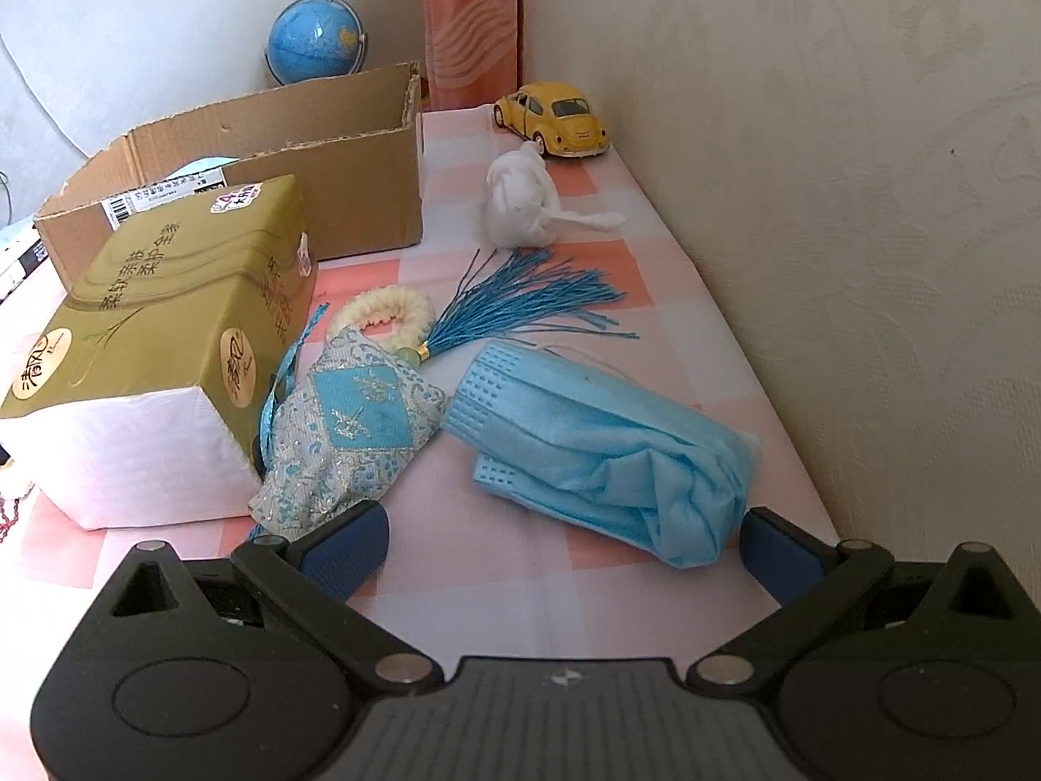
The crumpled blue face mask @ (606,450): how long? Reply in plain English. From one end to the other, the crumpled blue face mask @ (606,450) is roughly 3.2 inches.
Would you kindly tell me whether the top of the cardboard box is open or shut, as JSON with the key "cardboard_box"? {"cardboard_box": "open"}
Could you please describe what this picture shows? A gripper reaches over a pink and white checked cloth beside a wall, where various household items such as a tissue pack, a patterned sachet, a face mask and a toy car are laid out.
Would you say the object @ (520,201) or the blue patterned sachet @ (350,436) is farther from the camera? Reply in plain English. Looking at the object @ (520,201) and the blue patterned sachet @ (350,436), the one further back is the object @ (520,201).
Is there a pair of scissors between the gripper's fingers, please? No, there isn't.
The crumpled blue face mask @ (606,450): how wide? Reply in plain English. The true width of the crumpled blue face mask @ (606,450) is 1.6 inches.
